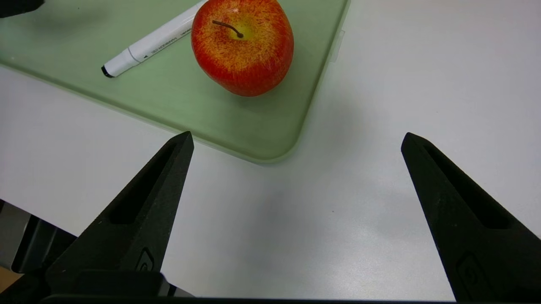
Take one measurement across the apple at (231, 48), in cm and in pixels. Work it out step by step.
True size ≈ 7.5 cm
Edges: (192, 48), (293, 48)
Size in the image = 293 - 192 = 101 px
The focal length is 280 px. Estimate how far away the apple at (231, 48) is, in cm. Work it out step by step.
Depth = focal length * true size / size in the image = 280 * 7.5 / 101 = 20.8 cm
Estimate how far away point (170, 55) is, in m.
0.28
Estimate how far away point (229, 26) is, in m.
0.19
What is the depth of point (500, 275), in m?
0.06
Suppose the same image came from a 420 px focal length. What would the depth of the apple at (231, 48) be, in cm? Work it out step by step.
Depth = focal length * true size / size in the image = 420 * 7.5 / 101 = 31.2 cm
